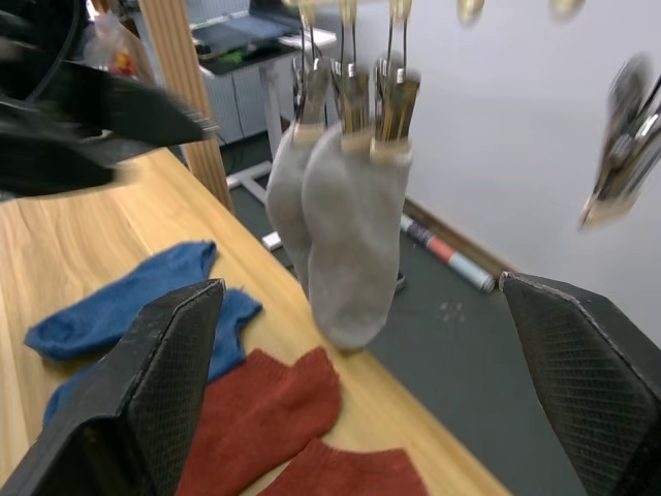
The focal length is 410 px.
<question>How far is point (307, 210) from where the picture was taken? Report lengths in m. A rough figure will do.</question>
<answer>roughly 0.24 meters</answer>
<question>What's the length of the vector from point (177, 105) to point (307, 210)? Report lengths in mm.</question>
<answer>roughly 95 millimeters</answer>
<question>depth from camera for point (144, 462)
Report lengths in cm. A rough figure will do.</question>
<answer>roughly 6 centimeters</answer>
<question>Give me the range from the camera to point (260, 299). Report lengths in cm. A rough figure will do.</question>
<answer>roughly 38 centimeters</answer>
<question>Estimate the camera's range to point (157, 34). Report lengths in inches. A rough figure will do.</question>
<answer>roughly 18 inches</answer>
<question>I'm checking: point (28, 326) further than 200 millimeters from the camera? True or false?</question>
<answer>true</answer>
